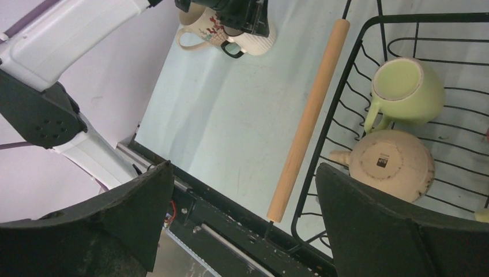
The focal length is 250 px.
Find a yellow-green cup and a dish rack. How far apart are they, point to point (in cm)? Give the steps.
Yellow-green cup: at (406, 86), depth: about 29.7 cm
Dish rack: at (427, 16), depth: about 28.4 cm
Offset in the image plane: about 8.0 cm
Depth offset = 29.7 - 28.4 = 1.3 cm
Straight-line distance = sqrt(offset in the image plane^2 + depth offset^2) = sqrt(8.0^2 + 1.3^2) = 8.1 cm
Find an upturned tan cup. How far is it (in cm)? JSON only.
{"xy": [392, 164], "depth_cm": 29.8}
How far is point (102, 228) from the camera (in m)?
0.075
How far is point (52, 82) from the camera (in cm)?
31.2
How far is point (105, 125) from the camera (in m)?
0.784
